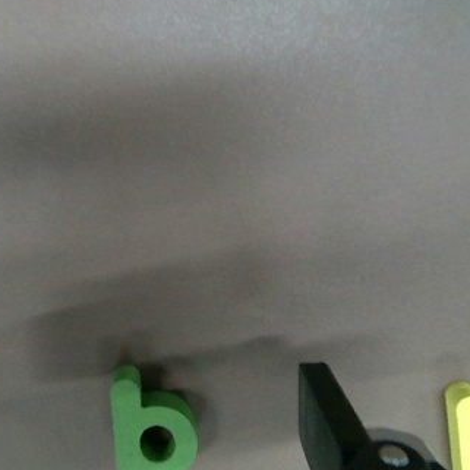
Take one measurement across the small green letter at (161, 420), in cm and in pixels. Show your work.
True span ≈ 2.3 cm
Edge pixels: (113, 424), (193, 418)
Span in the image = √((193 − 113)² + (424 − 418)²) = 80 px
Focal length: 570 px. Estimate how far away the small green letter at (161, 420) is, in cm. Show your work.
Distance = focal length × true span / span in the image = 570 × 2.3 / 80 = 16.4 cm
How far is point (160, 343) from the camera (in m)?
0.166
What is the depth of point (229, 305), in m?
0.163
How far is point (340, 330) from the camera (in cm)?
16.4
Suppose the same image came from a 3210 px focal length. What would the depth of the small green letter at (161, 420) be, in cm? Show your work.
Distance = focal length × true span / span in the image = 3210 × 2.3 / 80 = 92.3 cm
